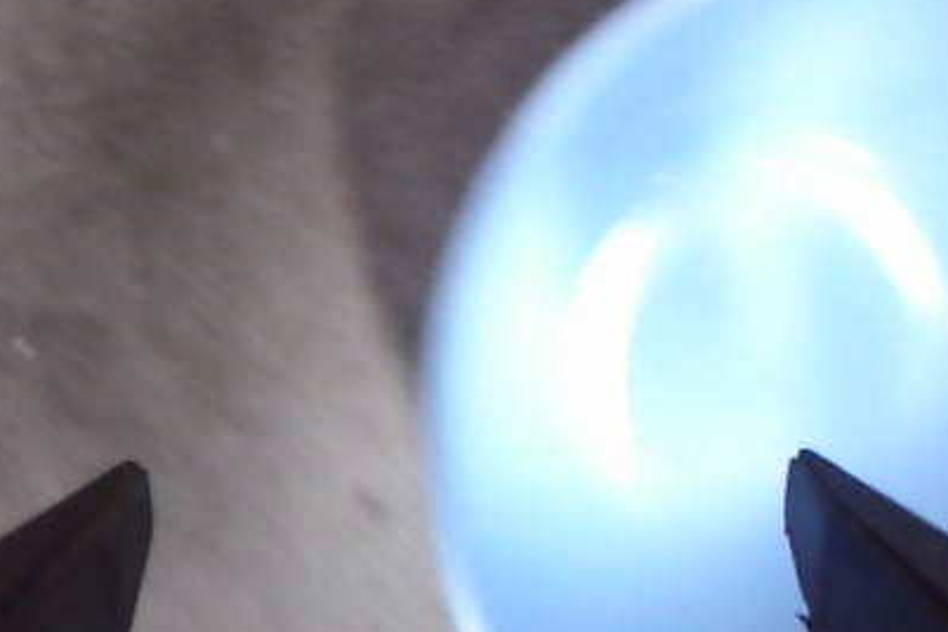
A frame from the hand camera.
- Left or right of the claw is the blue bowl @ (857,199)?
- Right.
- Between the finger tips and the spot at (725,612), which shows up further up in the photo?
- The finger tips.
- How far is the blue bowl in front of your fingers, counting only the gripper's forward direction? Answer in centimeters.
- 7.7 centimetres.
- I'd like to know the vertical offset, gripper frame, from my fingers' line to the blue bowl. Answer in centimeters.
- Up by 0.9 centimetres.
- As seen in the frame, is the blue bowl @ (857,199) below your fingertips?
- No.
